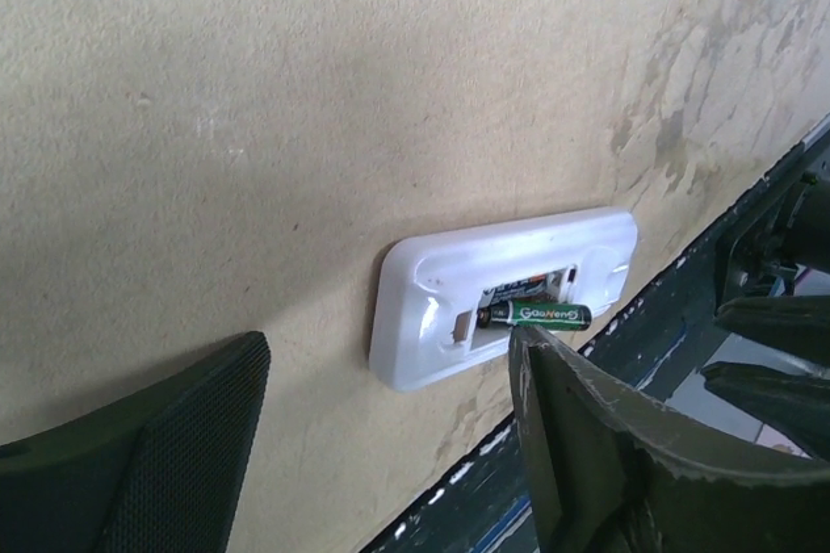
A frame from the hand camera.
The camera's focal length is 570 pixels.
**Question:** How distant is the green-labelled battery at (x=511, y=313) from the gripper fingertips? Measure in millimetres.
**Answer:** roughly 56 millimetres

